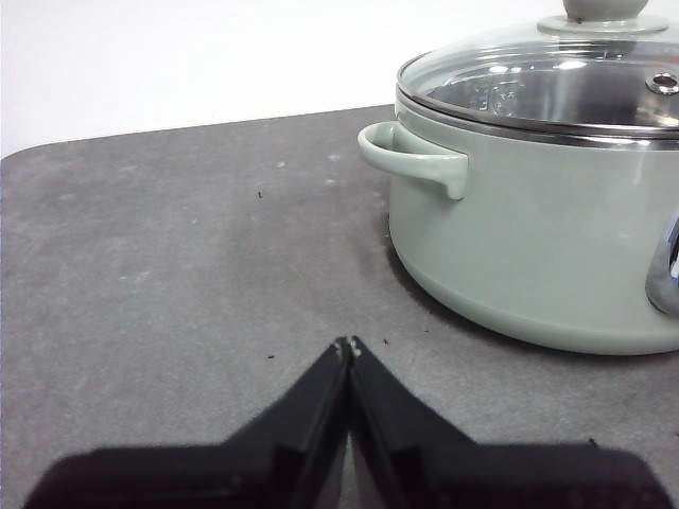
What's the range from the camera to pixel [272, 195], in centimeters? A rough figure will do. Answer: 50 centimeters
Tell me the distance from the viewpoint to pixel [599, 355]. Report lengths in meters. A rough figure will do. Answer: 0.29 meters
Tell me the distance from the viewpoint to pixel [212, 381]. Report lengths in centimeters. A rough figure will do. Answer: 29 centimeters
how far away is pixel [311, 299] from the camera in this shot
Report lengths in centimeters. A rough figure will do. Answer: 35 centimeters
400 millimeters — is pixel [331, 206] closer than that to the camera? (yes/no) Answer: No
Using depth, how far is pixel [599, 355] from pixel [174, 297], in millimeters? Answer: 291 millimeters
